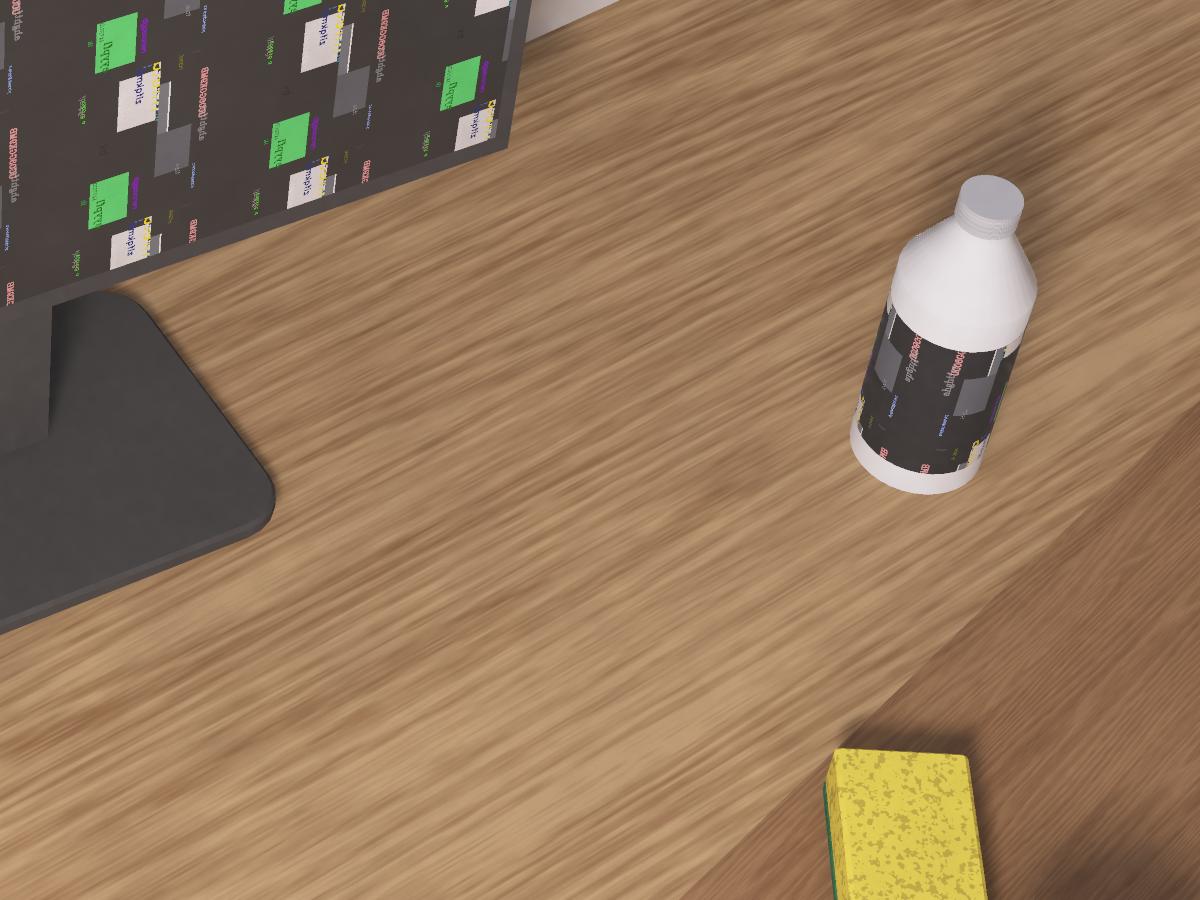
Guess how far the bottle seen at [946, 344] is from the lens. In m, please. Use a full sentence.
=> The bottle seen at [946, 344] appears at a camera distance of 1.60 m.
Range to point [157, 525], in m? Use a full sentence.
=> In camera coordinates, point [157, 525] has a depth of 1.58 m.
Looking at this photo, what's the depth of point [41, 374], in m? Use a full sentence.
=> The camera depth at point [41, 374] is 1.57 m.
I want to know how far the bottle seen at [946, 344] is from point [41, 374]. In m, please. Use a full sentence.
=> Point [41, 374] lies at a distance from the bottle seen at [946, 344] of about 0.42 m.
I need to know: is point [502, 125] over 0.7 m from the camera?
=> Yes
